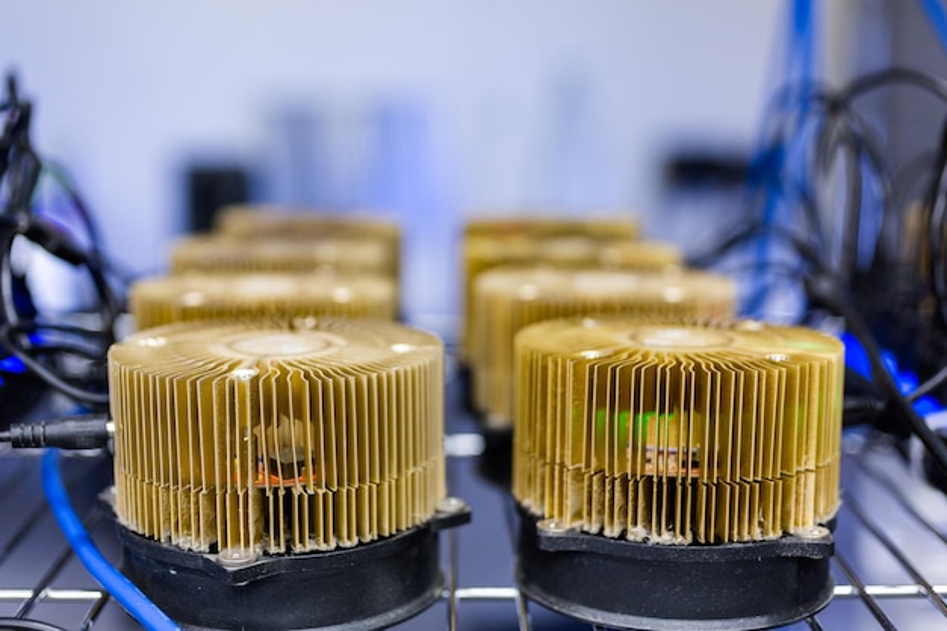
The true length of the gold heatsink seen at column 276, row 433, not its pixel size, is 0.09 meters.
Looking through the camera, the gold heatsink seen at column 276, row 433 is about 0.44 meters away.
